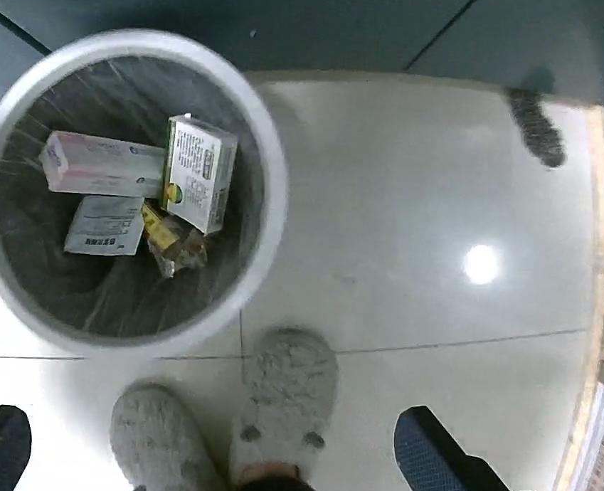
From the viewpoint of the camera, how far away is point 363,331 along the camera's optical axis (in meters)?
0.520

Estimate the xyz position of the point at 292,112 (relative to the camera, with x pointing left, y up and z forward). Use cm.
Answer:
(0.8, 14.9, 48.7)

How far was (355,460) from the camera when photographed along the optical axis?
52.8cm

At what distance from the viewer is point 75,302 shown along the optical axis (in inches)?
12.50

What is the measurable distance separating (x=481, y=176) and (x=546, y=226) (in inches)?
4.82

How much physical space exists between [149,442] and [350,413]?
244 millimetres

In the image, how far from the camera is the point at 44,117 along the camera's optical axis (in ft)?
0.901

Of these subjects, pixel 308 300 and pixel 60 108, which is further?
pixel 308 300

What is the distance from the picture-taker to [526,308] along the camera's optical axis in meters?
0.544

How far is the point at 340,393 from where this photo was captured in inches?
20.51

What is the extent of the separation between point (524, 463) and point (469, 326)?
0.893ft

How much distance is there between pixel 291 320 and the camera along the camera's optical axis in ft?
1.665

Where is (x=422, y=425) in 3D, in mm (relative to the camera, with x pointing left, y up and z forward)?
(-31, -43, 100)

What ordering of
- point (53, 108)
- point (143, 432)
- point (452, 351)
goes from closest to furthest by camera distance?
point (53, 108) → point (143, 432) → point (452, 351)

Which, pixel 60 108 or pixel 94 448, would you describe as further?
pixel 94 448

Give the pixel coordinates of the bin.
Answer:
(129, 331)

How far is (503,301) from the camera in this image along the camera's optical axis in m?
0.539

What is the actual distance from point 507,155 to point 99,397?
59.0 cm
